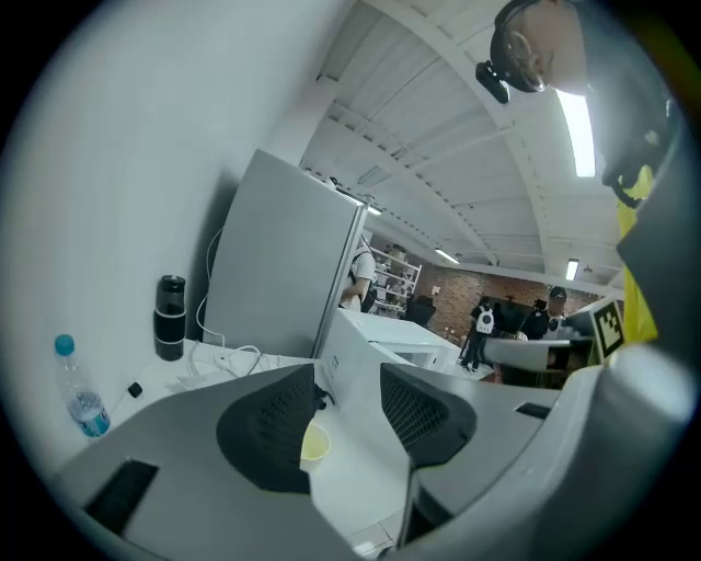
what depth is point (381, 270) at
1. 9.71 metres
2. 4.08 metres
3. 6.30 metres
2
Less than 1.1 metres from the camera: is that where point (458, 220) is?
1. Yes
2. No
2
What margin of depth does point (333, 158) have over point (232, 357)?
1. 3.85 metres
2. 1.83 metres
2
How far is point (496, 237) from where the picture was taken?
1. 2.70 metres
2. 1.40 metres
1
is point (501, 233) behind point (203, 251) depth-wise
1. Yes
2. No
1
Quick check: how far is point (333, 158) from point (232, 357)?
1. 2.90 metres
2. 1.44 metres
1
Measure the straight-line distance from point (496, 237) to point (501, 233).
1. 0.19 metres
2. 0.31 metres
1
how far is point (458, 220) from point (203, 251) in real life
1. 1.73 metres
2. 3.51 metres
2
